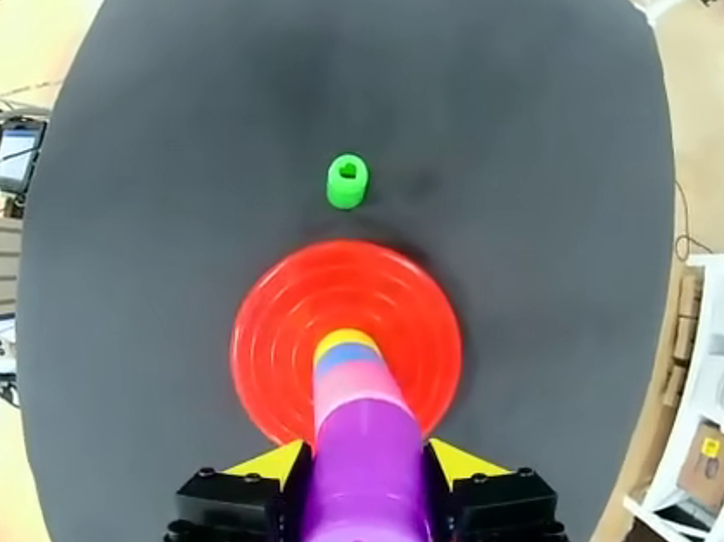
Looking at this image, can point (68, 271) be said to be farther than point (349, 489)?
Yes

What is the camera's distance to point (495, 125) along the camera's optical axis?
0.281m

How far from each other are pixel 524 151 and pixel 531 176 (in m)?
0.024

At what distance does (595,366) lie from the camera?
28.6 cm

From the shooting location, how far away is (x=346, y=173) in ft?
0.752

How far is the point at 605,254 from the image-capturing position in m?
0.287

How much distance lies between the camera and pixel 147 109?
26.4 cm

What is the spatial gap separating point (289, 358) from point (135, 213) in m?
0.181

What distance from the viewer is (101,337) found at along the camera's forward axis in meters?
0.261

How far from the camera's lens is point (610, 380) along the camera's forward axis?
287 millimetres

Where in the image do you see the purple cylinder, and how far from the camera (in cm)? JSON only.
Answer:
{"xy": [363, 506], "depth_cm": 7.1}

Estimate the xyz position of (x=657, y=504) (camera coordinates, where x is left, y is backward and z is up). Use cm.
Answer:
(-123.2, -89.7, -93.2)

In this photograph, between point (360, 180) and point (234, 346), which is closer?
point (360, 180)

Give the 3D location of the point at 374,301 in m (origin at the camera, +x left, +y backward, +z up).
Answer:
(-0.008, -0.251, -0.021)

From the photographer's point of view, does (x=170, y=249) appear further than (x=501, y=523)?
Yes

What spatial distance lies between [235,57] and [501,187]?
0.255 m

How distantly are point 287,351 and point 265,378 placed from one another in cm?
2.7

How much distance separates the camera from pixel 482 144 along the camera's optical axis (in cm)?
28.1
